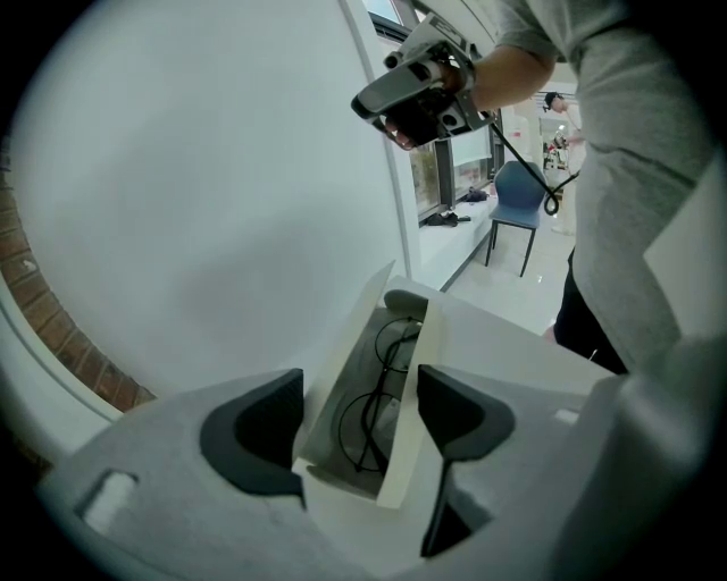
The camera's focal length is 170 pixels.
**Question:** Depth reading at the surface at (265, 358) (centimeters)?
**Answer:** Somewhere near 48.5cm.

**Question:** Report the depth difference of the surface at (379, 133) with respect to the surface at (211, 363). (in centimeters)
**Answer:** The surface at (379, 133) sits 7.1cm further back.

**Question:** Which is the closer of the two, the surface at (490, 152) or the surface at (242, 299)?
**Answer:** The surface at (242, 299), it seems.

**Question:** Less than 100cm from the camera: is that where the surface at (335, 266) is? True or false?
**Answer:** true

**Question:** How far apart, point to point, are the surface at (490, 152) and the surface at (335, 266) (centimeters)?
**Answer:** Looks like 276.1cm.

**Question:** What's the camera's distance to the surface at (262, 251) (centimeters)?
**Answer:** Estimated at 38.5cm.

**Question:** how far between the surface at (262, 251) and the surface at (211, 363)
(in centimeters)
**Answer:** Just about 36.1cm.

